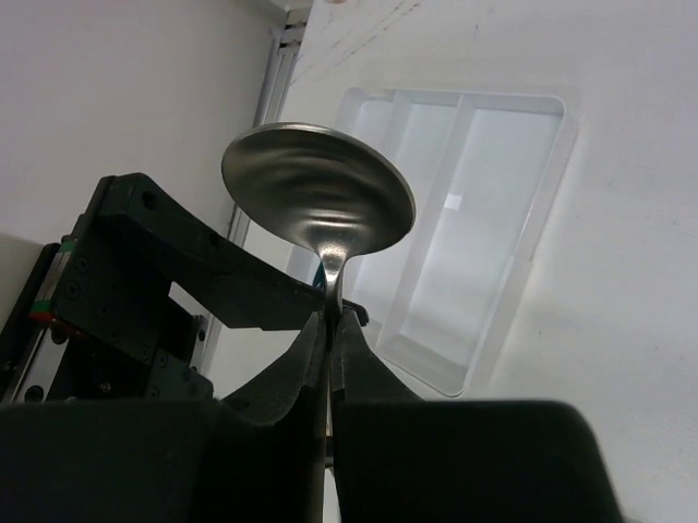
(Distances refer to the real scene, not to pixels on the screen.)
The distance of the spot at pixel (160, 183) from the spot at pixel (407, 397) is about seventy-one centimetres.
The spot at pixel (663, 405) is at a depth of thirty centimetres.
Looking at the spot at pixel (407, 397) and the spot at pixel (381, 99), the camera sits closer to the spot at pixel (407, 397).
